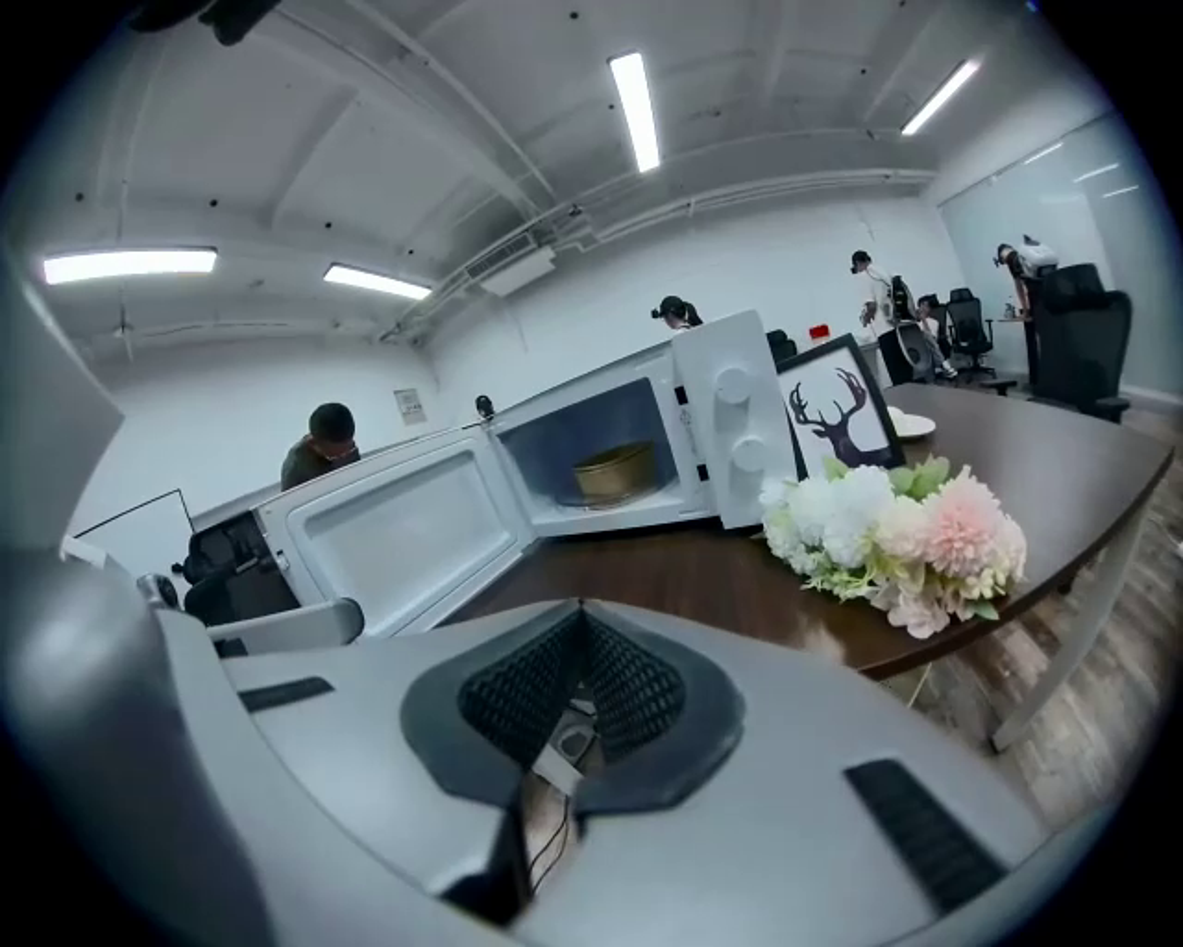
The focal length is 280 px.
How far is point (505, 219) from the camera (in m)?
2.697
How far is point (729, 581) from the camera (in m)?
0.261
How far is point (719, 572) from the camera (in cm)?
28.0
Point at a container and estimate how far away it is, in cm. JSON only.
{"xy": [610, 474], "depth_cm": 47.9}
